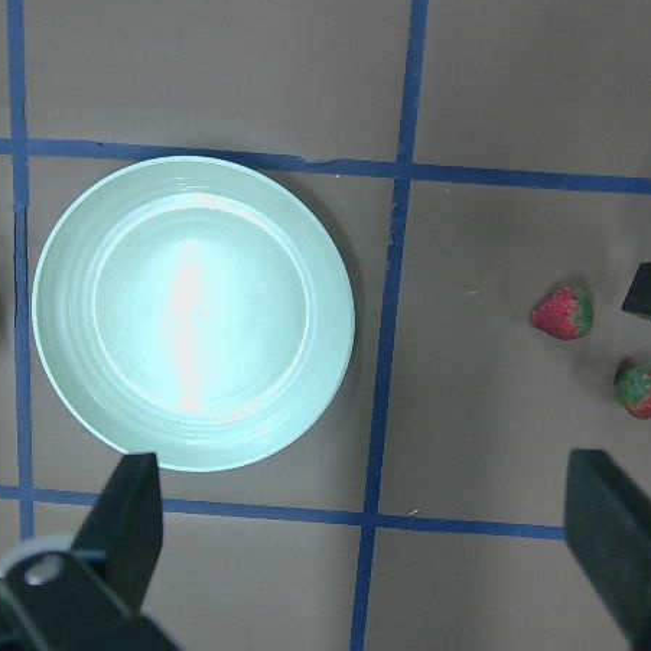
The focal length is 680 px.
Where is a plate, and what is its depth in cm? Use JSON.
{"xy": [194, 318], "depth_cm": 43.3}
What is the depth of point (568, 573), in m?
0.471
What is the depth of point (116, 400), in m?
0.439
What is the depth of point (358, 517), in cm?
46.6
